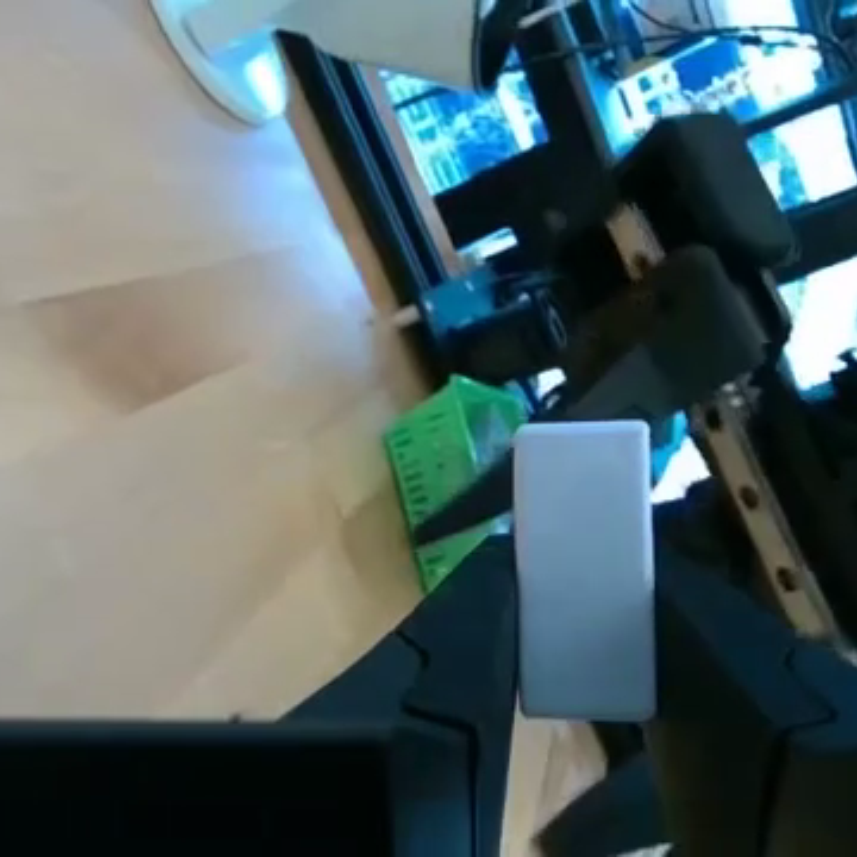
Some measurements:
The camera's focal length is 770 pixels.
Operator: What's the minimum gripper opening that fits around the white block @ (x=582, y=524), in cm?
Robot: 1.6 cm
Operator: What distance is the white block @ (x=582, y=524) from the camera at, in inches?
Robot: 3.5 in
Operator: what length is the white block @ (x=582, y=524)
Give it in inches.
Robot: 1.3 in
